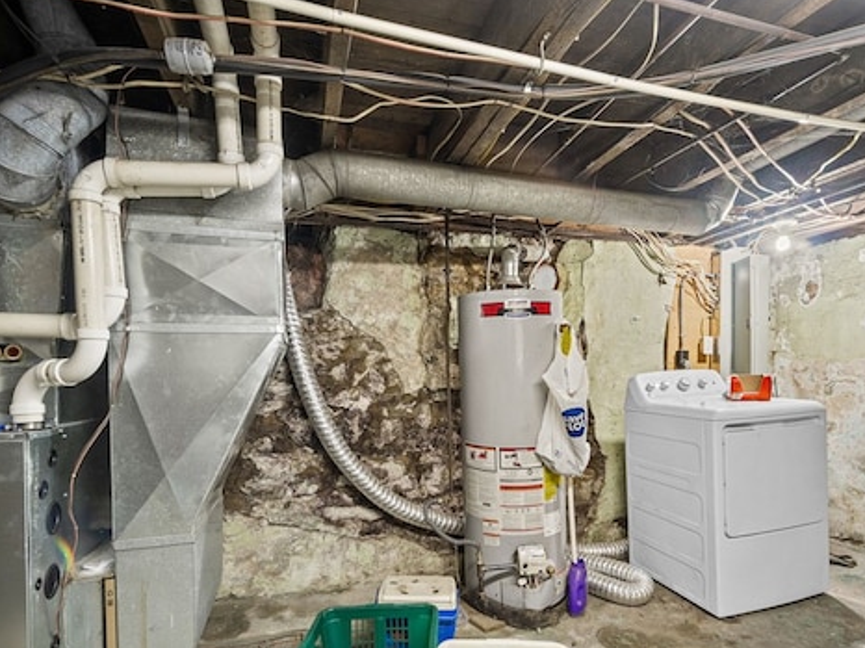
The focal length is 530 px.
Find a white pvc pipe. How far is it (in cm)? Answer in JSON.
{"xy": [106, 244], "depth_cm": 130.9}
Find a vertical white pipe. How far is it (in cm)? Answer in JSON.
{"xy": [266, 82], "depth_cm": 134.6}
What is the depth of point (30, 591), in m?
1.203
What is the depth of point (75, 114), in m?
1.275
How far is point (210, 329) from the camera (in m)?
1.450
